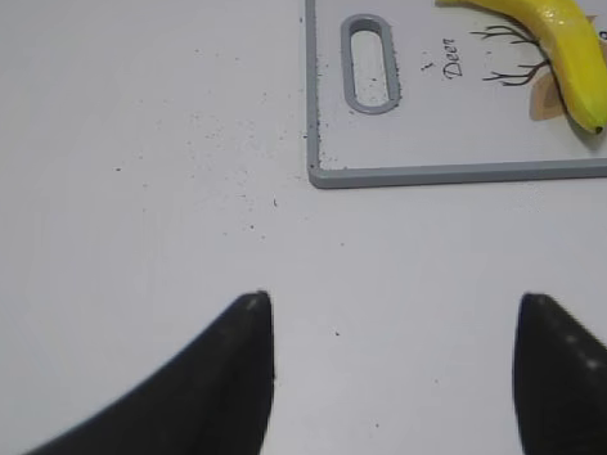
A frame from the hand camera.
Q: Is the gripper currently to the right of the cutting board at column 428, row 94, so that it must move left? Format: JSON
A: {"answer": false}
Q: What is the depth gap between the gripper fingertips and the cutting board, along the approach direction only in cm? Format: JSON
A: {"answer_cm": 35.2}
